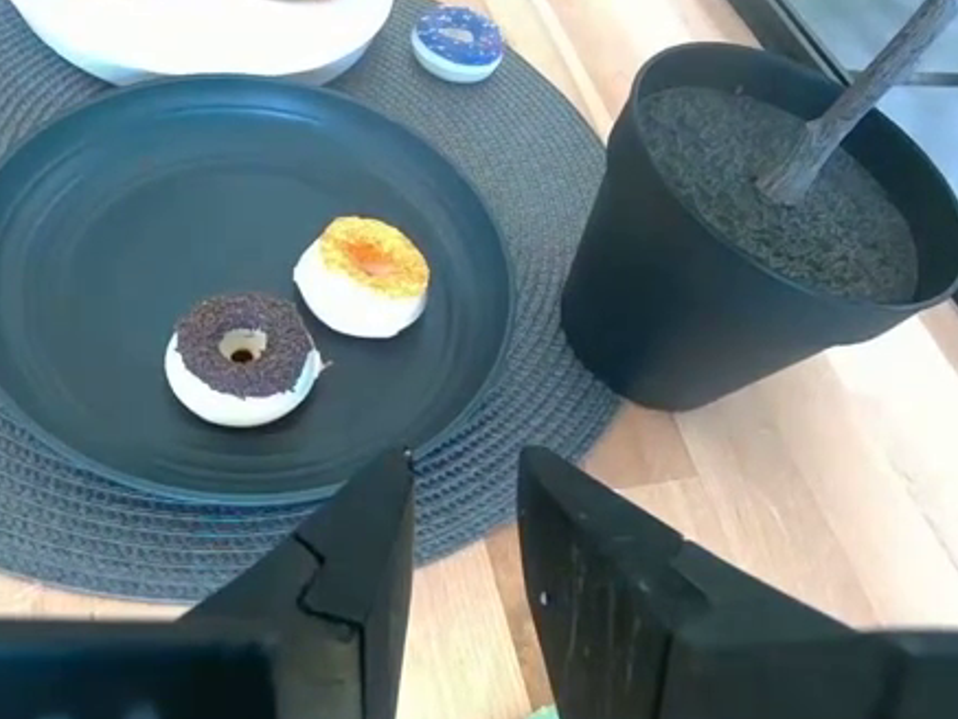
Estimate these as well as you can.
<question>To place the black plate seen at (x=161, y=202) at the horizontal centre of the image, should we move it left or right?</question>
<answer>Right.</answer>
<question>If the camera stays put, does the chocolate-sprinkled donut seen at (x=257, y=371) need to go right or left to end up horizontally centred?</question>
<answer>Right.</answer>
<question>If the gripper moves 30 cm forward, will its fingertips overshoot the black plate seen at (x=161, y=202)? Reply YES or NO.</question>
<answer>YES.</answer>
<question>Picture-wise, does getting the black plate seen at (x=161, y=202) to the chocolate-sprinkled donut require moving it down or up?</question>
<answer>Down.</answer>
